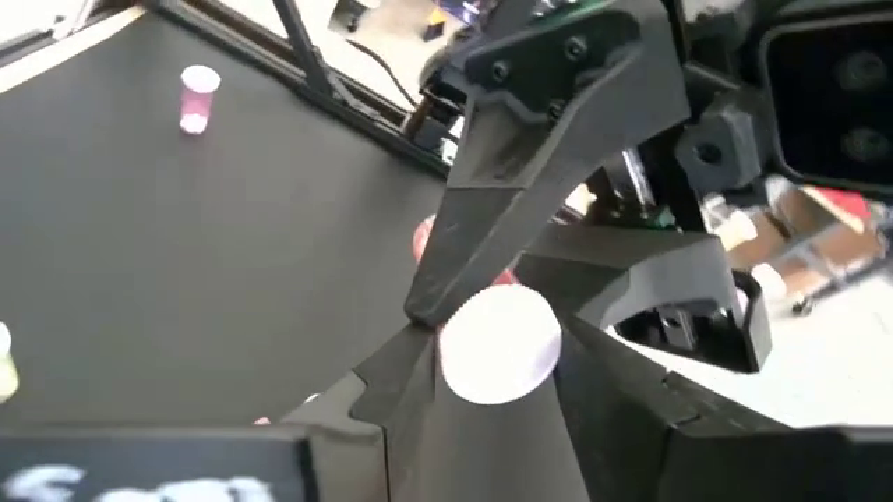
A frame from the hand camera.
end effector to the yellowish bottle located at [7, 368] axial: 12.2 cm
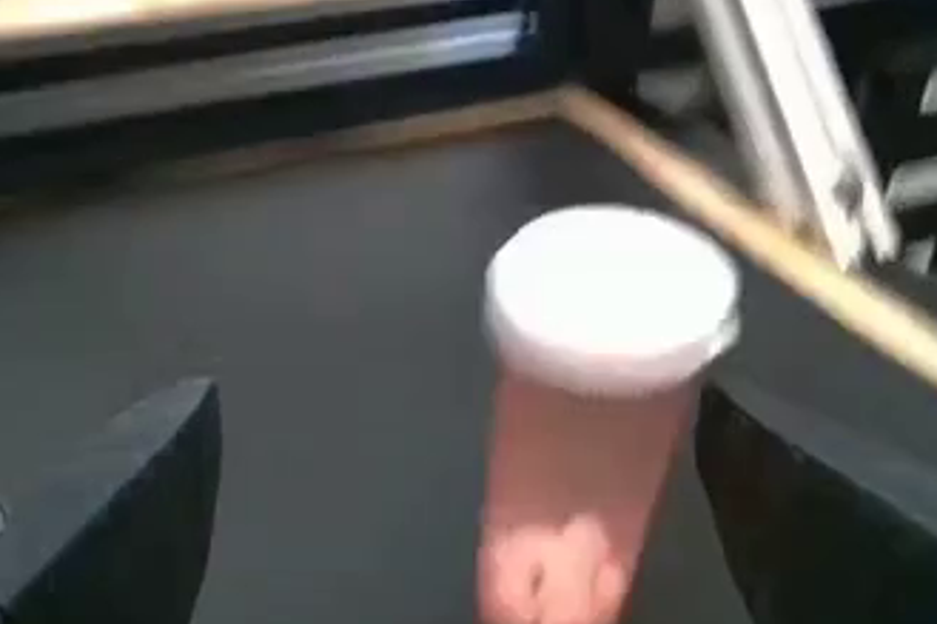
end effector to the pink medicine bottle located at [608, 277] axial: 0.7 cm
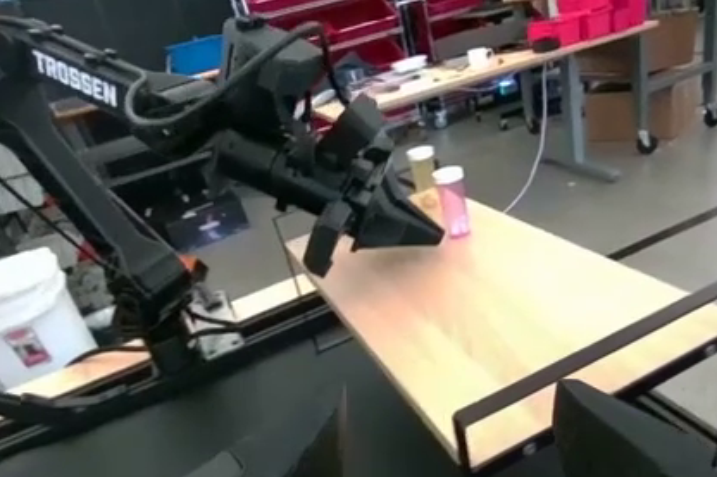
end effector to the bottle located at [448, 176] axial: 43.0 cm
